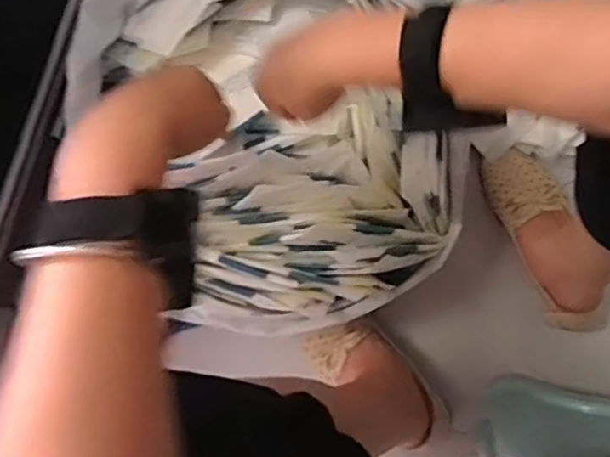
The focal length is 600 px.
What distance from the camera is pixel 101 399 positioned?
0.956ft

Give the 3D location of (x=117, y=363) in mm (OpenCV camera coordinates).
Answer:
(-79, 55, 301)

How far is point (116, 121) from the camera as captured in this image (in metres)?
0.33

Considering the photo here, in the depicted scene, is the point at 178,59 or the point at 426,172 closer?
the point at 426,172

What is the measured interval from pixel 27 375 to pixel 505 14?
0.27m

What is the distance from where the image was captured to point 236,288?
630 mm

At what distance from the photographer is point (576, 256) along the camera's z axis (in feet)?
2.20

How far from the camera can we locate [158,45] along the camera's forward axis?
623 mm

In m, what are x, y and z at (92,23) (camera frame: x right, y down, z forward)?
(-0.216, -0.216, 0.639)

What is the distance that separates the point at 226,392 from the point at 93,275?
18.7cm

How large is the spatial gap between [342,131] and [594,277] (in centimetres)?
33.4

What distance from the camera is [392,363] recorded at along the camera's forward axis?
70.4 centimetres

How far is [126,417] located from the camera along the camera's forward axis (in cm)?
29.6

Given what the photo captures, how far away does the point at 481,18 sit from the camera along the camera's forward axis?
29.9cm

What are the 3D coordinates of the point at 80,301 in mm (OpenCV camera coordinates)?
(-95, 28, 297)

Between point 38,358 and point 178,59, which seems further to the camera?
point 178,59

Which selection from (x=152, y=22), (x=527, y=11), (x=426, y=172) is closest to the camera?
(x=527, y=11)

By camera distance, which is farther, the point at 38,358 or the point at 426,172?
the point at 426,172

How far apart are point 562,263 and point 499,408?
0.20 m

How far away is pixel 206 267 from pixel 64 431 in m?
0.34

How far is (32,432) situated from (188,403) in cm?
17.8

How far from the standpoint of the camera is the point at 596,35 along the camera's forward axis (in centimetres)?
26.3

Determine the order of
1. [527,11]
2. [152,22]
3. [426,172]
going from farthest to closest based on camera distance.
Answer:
[152,22], [426,172], [527,11]
